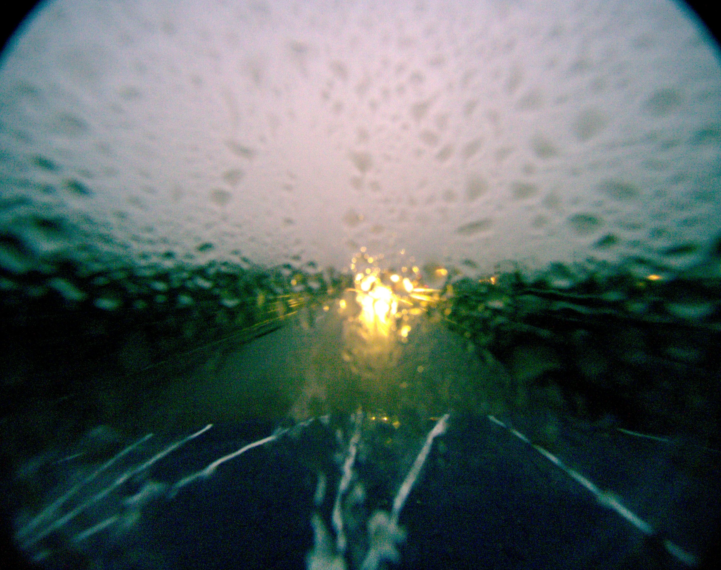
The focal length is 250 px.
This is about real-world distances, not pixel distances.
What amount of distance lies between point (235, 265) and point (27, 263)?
60.1 ft

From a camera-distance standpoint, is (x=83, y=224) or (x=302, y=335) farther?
(x=83, y=224)

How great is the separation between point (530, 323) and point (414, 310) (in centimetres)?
969

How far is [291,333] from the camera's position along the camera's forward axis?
940 cm

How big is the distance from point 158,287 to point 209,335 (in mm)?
28769

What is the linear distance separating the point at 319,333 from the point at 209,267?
22.2m

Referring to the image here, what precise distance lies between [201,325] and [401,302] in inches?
697

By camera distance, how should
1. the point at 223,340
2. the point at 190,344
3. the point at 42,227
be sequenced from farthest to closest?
1. the point at 42,227
2. the point at 223,340
3. the point at 190,344

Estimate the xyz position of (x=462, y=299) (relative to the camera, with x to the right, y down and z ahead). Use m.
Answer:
(4.25, 0.47, 10.67)

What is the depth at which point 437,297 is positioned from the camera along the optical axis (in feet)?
53.6

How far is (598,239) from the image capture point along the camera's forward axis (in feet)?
6.48

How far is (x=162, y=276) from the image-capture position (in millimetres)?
29063

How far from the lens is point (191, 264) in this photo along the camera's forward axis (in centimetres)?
3196

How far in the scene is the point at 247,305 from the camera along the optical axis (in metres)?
12.3

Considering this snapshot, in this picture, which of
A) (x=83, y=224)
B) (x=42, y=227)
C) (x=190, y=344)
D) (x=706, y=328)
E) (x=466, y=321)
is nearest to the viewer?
(x=706, y=328)

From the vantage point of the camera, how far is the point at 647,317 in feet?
11.6

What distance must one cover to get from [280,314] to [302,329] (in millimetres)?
6233

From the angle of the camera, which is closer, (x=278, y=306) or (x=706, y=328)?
(x=706, y=328)

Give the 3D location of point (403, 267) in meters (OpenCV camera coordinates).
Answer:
(0.50, -0.24, 3.03)

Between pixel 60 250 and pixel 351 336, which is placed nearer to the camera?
pixel 351 336

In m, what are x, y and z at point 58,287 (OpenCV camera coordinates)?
(-20.98, -0.01, 17.53)

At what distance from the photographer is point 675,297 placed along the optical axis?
440 inches

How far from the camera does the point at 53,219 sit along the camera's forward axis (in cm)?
2510
